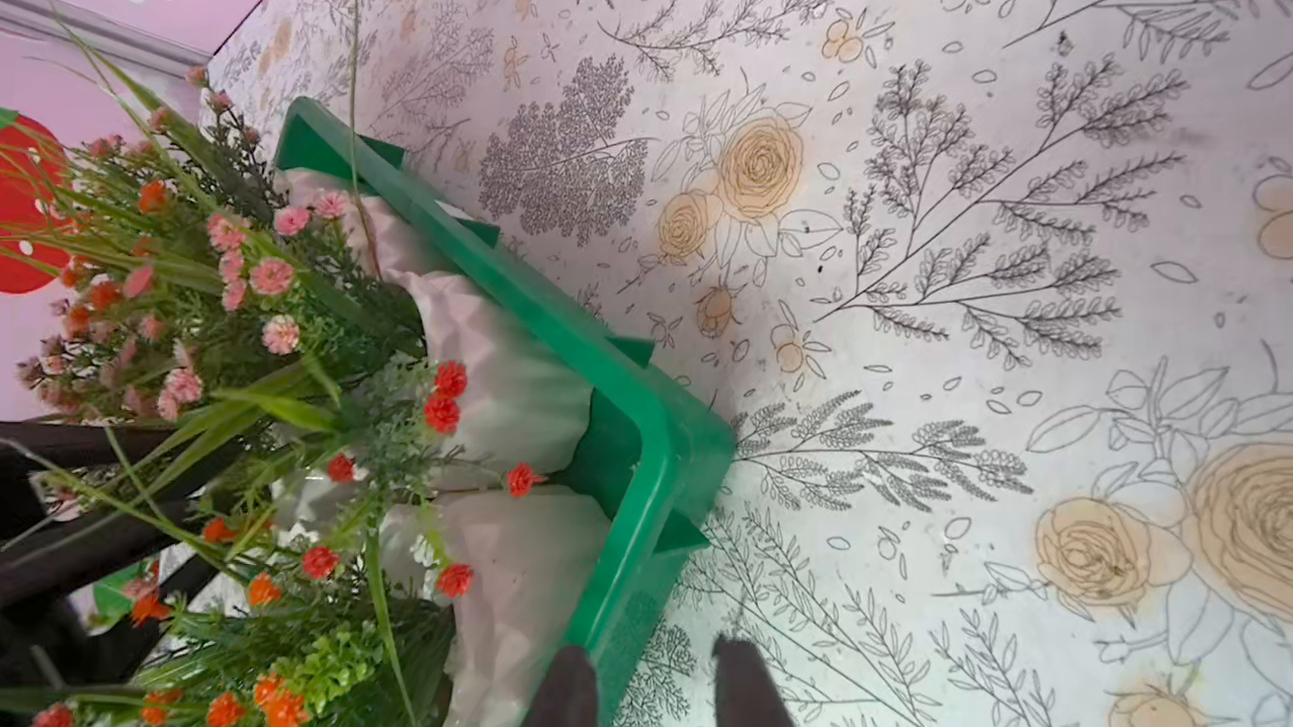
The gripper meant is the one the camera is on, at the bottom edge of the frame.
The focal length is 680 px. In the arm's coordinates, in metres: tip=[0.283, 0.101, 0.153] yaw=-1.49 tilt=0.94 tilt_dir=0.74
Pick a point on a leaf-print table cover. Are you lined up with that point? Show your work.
Leaf-print table cover: pixel (1041, 74)
Where the gripper would land, going straight down: (967, 576)
Error right in the image ≈ 0.036 m
Error up in the image ≈ 0.139 m
Image right, in the arm's axes = (cos(yaw), sin(yaw)) = (cos(-1.49), sin(-1.49)) = (0.081, -0.997)
Image up, in the arm's axes = (-sin(yaw), cos(yaw)) = (0.997, 0.081)
Move = error right × image right + error up × image up = 0.036 × (0.081, -0.997) + 0.139 × (0.997, 0.081) = (0.141, -0.025) m
Goal = tip + move = (0.283, 0.101) + (0.141, -0.025) = (0.424, 0.076) m
Length of the move = √(0.141² + (-0.025)²) = 0.143 m
Lined up (within 0.02 m)? 0.143 ≥ 0.02, so no
